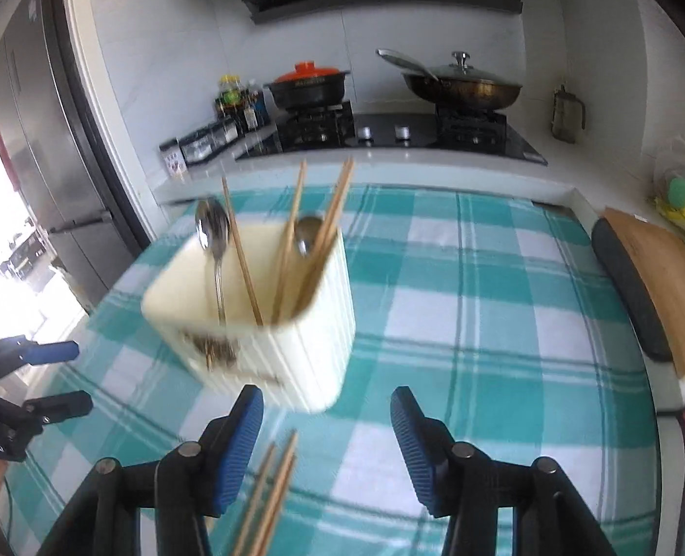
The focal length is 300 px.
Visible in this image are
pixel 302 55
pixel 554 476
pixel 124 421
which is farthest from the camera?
pixel 302 55

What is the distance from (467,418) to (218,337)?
22.1cm

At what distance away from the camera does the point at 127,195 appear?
0.651 metres

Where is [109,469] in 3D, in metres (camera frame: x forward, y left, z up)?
(0.051, 0.065, -0.051)

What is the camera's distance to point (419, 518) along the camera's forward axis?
0.173 meters

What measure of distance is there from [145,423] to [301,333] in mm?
243

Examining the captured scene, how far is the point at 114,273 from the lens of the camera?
965mm

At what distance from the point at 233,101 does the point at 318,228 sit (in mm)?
967

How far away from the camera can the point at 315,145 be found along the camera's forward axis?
0.681 metres

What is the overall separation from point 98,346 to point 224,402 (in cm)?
28.5

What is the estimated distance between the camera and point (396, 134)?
639 mm

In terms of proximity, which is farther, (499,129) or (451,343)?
(499,129)

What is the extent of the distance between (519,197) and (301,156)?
0.467 metres

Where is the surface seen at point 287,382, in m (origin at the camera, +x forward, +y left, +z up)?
(0.219, 0.042, -0.080)

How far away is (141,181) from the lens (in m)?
0.665

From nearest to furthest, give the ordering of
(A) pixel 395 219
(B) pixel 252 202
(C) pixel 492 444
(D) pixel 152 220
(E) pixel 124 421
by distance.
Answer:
(C) pixel 492 444 < (E) pixel 124 421 < (A) pixel 395 219 < (B) pixel 252 202 < (D) pixel 152 220

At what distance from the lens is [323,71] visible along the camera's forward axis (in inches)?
26.57

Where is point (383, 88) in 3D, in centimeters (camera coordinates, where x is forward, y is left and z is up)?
(92.0, -15.5, 68.7)

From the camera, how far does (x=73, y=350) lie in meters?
0.179

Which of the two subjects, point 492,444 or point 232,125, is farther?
point 232,125

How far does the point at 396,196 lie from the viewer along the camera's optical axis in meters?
0.540

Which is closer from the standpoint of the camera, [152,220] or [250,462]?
[250,462]

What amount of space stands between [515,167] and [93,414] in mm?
822
